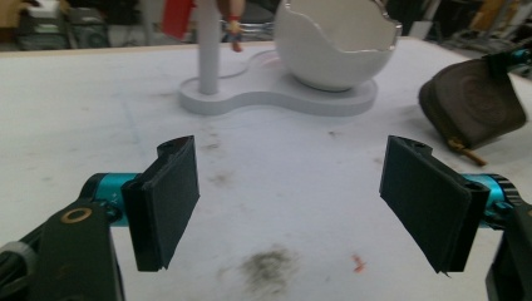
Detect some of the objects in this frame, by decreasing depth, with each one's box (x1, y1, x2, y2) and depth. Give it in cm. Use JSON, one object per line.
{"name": "white ceramic bowl", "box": [275, 0, 402, 92], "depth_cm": 35.5}
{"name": "white stand", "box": [179, 0, 378, 117], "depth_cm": 31.6}

